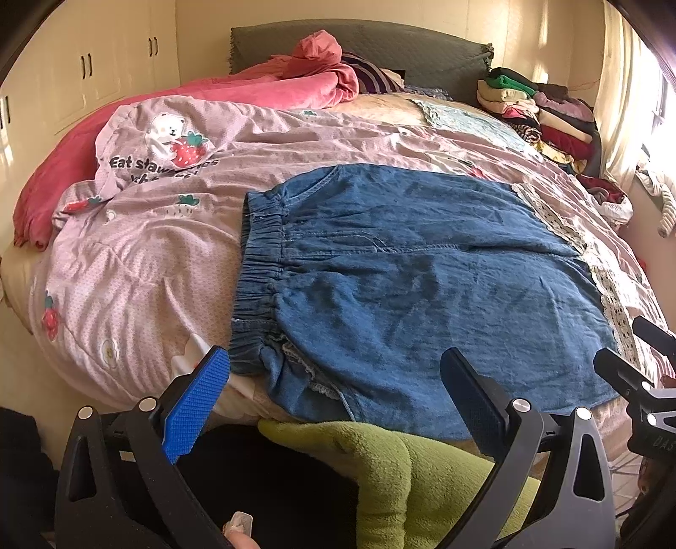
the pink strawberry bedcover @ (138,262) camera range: 228 millimeters
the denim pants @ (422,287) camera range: 215 millimeters
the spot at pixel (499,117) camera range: 1229 millimeters
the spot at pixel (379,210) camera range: 279 millimeters
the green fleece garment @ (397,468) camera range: 107 millimeters
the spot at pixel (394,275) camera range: 222 millimeters
